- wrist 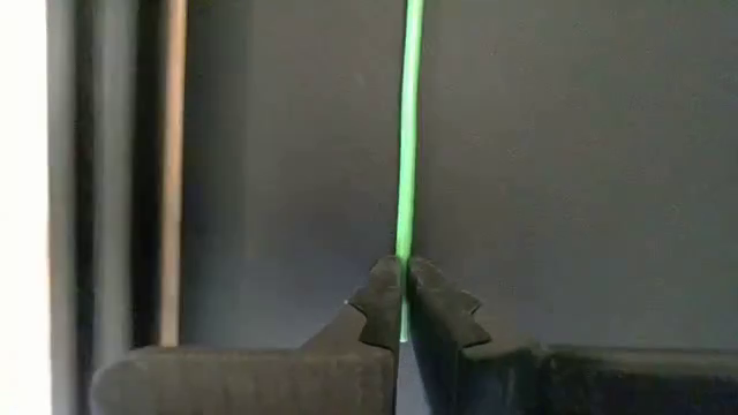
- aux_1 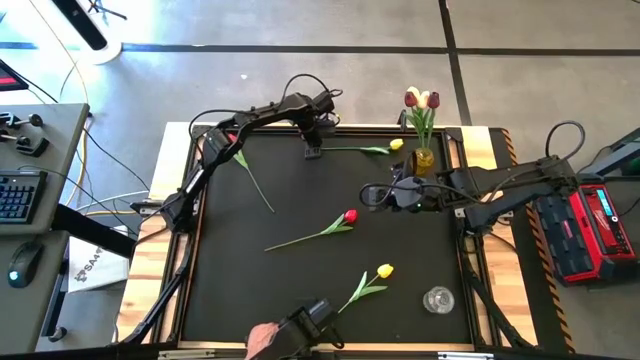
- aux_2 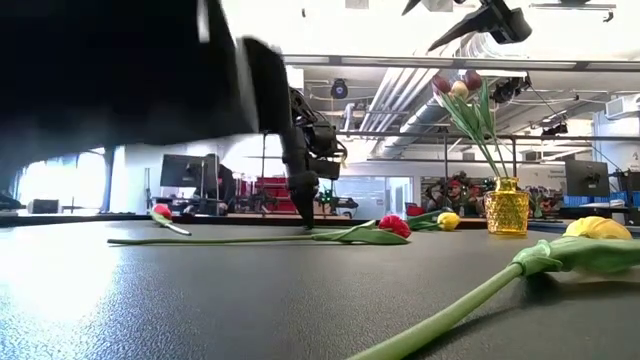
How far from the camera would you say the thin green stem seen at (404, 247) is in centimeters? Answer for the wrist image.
About 10.9 cm

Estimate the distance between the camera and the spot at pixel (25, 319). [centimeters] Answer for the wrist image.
About 9.4 cm

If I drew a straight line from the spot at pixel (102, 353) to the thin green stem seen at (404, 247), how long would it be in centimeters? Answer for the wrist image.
About 8.5 cm

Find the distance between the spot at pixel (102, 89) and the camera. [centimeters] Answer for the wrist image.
About 8.8 cm

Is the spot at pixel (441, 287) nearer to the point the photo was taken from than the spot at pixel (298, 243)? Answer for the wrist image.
Yes

